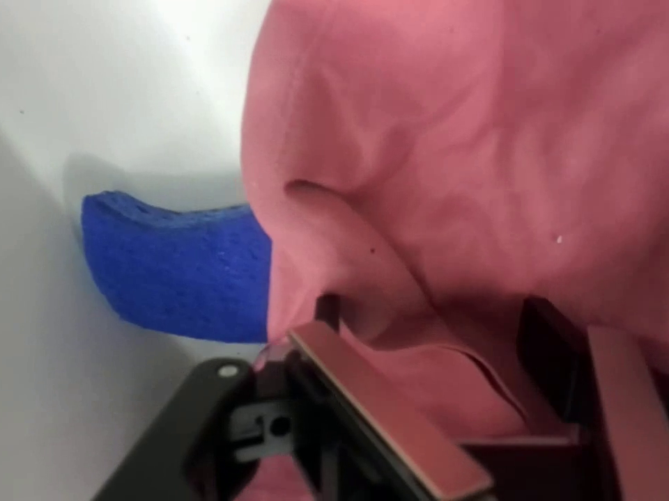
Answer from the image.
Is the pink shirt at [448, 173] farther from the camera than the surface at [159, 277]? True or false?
false
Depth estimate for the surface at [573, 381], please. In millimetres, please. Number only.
132
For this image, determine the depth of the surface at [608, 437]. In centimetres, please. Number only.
9
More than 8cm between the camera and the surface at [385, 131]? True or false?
true
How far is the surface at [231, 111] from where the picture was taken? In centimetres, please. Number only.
17
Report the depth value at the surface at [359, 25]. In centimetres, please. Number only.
13
